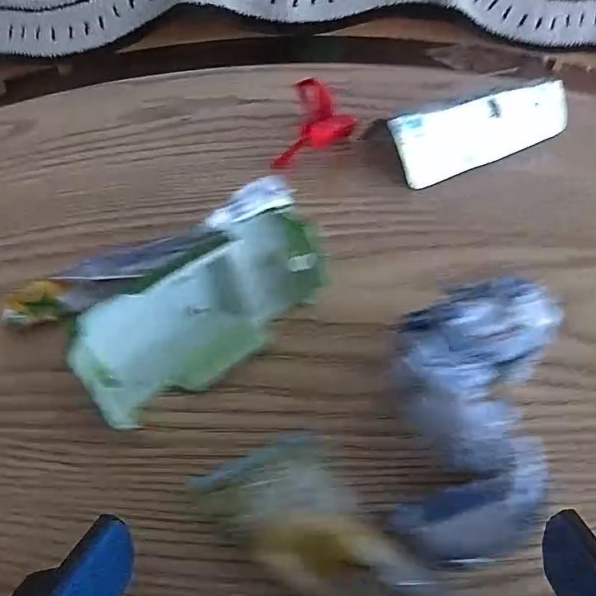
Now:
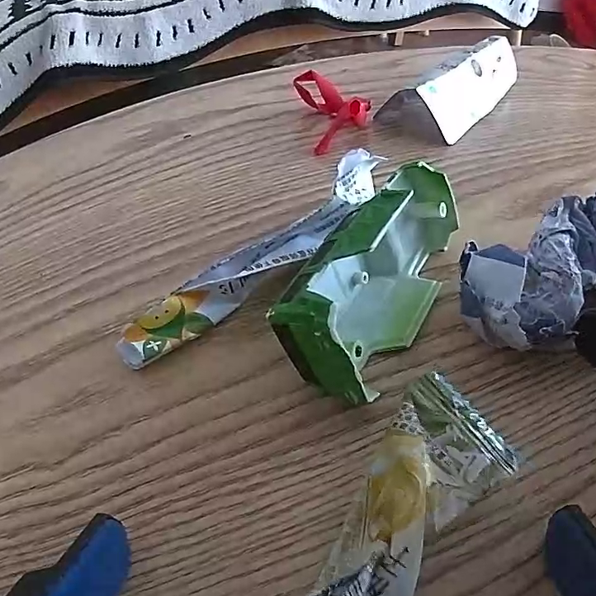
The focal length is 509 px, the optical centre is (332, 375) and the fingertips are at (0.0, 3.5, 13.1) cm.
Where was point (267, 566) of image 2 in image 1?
[3, 521]
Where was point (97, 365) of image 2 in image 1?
out of view
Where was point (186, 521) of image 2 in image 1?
out of view
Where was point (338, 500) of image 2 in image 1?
[67, 498]
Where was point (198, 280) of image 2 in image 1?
[71, 271]
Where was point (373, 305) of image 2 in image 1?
[198, 340]
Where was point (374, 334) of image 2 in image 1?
[177, 369]
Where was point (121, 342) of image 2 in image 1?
[3, 305]
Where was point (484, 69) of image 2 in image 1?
[504, 112]
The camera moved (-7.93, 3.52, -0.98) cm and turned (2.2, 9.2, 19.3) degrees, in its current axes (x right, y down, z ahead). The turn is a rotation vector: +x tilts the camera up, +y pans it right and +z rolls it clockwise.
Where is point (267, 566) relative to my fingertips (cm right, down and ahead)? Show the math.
In image 1: (3, 521)
Lens distortion: too large to triangulate
Estimated depth ≈ 11.3 cm
Right of the camera ≈ -1.5 cm
Down from the camera ≈ 4.5 cm
From the fingertips = (right, down, depth) - fingertips = (-1.5, 4.5, 11.3) - (0.0, 3.5, 13.1) = (-1.5, 1.0, -1.8) cm
Between the fingers? yes
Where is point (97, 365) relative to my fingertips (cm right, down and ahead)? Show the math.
In image 1: out of view, so can't triangulate
Estimated depth ≈ 14.9 cm
Right of the camera ≈ -7.4 cm
Down from the camera ≈ -0.3 cm
From the fingertips = (right, down, depth) - fingertips = (-7.4, -0.3, 14.9) - (0.0, 3.5, 13.1) = (-7.4, -3.8, 1.8) cm
Between the fingers? no
